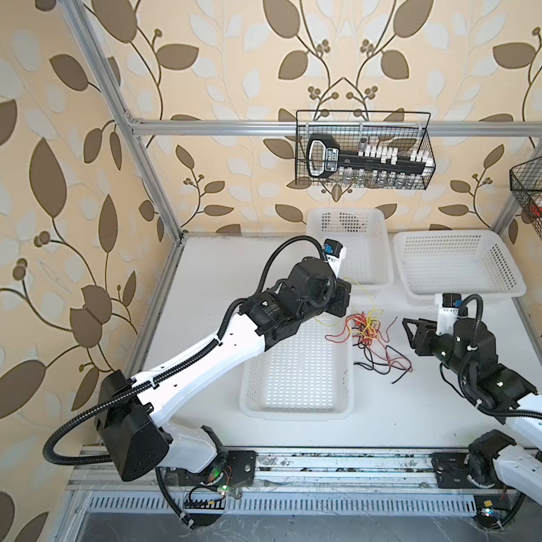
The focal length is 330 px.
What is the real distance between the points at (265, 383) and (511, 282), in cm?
76.9
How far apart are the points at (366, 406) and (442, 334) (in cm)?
29.4
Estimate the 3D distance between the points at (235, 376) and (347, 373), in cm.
26.7
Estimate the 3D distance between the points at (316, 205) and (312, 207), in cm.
1.7
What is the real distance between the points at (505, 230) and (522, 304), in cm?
27.8
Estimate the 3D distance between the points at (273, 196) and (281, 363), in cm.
55.8
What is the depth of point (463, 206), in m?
1.15
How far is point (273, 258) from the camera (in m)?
0.68
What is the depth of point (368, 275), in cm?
110.5
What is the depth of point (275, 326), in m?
0.51
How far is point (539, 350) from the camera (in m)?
0.99
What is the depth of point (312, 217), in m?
1.15
